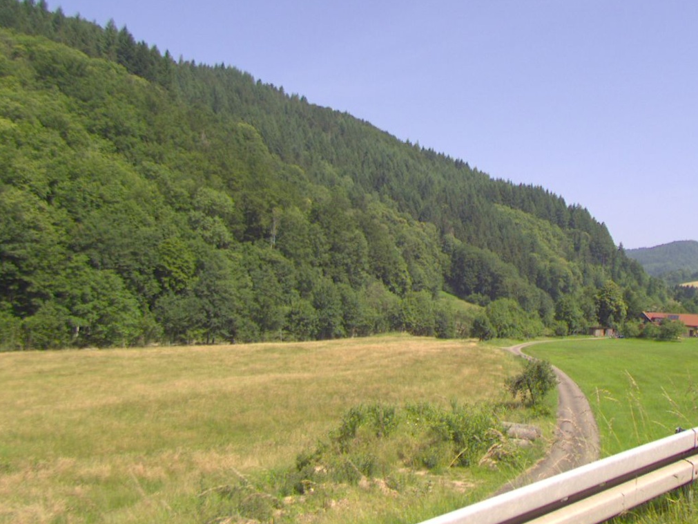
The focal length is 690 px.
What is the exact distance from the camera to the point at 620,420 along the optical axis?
5032cm

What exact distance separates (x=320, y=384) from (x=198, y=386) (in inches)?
466

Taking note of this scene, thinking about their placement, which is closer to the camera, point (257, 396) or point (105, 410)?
point (105, 410)

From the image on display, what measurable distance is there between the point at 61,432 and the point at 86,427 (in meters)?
2.38

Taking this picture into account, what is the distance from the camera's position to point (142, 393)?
59.7 m

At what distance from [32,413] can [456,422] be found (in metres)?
33.4

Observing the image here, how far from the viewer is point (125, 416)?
4935 centimetres

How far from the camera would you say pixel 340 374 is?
7594 centimetres

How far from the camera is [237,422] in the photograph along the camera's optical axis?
49441 millimetres

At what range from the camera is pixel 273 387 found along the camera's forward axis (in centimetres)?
6224

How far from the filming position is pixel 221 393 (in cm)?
5966

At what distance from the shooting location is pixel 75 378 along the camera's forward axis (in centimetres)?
7409

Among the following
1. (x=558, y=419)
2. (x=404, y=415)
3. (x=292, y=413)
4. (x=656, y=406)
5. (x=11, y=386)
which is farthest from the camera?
(x=11, y=386)

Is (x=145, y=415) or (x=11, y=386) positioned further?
(x=11, y=386)

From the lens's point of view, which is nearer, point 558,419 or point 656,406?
point 558,419

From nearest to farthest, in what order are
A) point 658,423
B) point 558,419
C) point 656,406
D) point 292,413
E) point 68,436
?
point 68,436, point 658,423, point 558,419, point 292,413, point 656,406

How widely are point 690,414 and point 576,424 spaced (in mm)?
11009

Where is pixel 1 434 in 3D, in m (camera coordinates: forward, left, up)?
(42.02, 20.39, -9.83)

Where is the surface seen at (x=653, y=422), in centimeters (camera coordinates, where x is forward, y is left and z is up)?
(4707, -2182, -1104)

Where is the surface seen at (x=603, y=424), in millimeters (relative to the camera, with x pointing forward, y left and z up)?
(47612, -18328, -11176)

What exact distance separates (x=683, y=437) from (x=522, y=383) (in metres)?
24.6

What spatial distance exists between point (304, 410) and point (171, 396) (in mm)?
11106

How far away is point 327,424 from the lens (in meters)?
52.2
